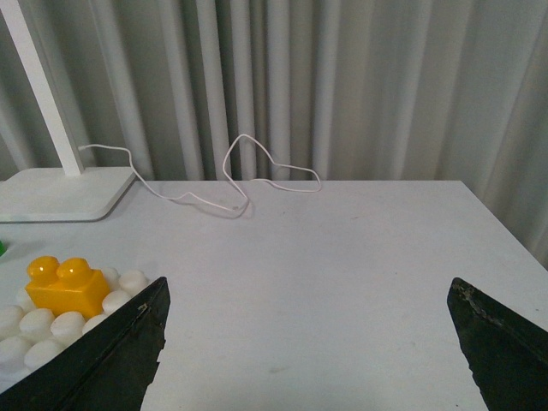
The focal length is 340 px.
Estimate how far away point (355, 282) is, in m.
0.38
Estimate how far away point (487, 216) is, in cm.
49.0
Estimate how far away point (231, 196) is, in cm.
54.8
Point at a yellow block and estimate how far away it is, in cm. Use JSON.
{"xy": [63, 287], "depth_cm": 29.5}
